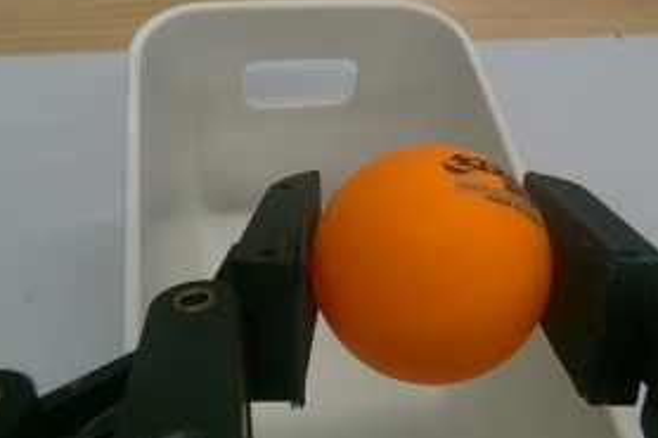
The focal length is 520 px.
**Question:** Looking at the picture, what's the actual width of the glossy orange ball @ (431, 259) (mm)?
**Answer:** That'd be about 40mm.

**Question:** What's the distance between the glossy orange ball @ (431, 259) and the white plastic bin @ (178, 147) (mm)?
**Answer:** 129mm or so.

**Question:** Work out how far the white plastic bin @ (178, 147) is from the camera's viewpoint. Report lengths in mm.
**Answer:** 179mm.

